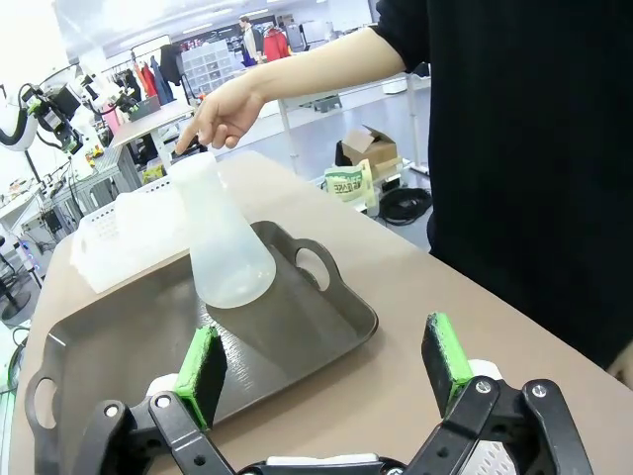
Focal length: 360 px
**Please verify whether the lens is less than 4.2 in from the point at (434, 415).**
no

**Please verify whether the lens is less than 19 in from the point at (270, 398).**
yes

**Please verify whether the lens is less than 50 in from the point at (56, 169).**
no

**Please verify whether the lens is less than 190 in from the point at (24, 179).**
yes

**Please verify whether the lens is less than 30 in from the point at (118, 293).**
yes

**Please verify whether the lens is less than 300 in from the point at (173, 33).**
yes

